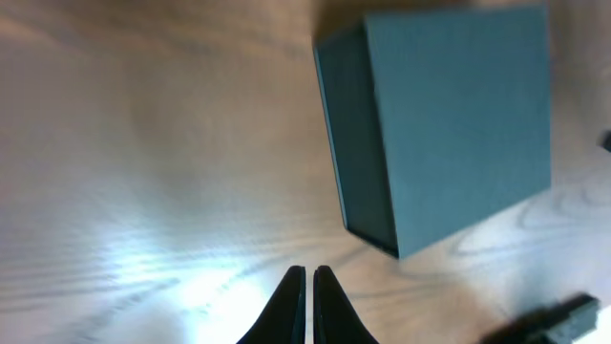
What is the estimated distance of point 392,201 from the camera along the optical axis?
23.4 centimetres

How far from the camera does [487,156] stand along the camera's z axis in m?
0.273

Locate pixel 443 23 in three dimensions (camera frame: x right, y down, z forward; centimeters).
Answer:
(10.3, -11.3, 23.3)

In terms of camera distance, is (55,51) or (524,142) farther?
(524,142)

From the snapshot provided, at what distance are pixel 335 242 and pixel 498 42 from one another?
0.232 m

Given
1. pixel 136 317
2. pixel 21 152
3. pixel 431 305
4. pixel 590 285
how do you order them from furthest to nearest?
pixel 590 285 > pixel 431 305 > pixel 136 317 > pixel 21 152

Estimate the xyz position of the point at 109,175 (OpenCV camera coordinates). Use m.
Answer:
(-0.145, 0.002, 0.224)

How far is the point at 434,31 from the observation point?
23.0 cm

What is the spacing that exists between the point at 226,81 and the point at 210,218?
0.371 feet

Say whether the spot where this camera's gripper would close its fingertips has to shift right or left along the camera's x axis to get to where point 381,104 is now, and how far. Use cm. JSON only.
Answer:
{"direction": "right", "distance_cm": 5.3}

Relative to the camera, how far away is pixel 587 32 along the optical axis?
46.6 centimetres

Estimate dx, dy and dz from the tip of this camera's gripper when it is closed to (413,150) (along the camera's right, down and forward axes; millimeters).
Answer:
(82, -50, 141)

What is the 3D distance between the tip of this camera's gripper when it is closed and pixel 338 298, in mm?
27

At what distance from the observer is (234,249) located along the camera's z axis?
0.271 meters

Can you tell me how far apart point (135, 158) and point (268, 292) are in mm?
166

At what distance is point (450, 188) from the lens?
0.847ft

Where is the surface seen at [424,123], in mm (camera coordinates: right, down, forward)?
(89, -37, 237)

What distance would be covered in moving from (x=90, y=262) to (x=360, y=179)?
21.8 cm

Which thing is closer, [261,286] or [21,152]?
[21,152]

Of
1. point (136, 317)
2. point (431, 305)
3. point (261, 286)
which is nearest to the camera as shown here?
point (136, 317)

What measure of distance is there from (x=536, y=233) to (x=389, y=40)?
43.5 centimetres

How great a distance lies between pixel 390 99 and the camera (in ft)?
0.727

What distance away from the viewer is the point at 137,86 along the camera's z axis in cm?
22.5

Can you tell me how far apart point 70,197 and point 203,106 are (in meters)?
0.114

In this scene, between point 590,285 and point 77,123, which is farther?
point 590,285

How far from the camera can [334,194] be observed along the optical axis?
0.308m

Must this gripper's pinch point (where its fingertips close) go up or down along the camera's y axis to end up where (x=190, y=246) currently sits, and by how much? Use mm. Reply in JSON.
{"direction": "down", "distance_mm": 27}
